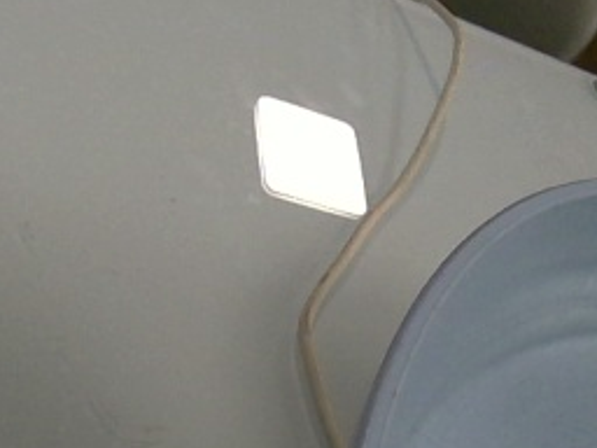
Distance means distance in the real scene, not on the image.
The vector from the point at 155,99 to the point at 45,372 has a length of 19.8 cm.
In the depth comparison of the point at 155,99 and the point at 127,365, the closer one is the point at 127,365.
The distance from the camera to the point at 180,344 is 43.7 cm.
By my estimate, the point at 274,122 is 57.7 cm from the camera.
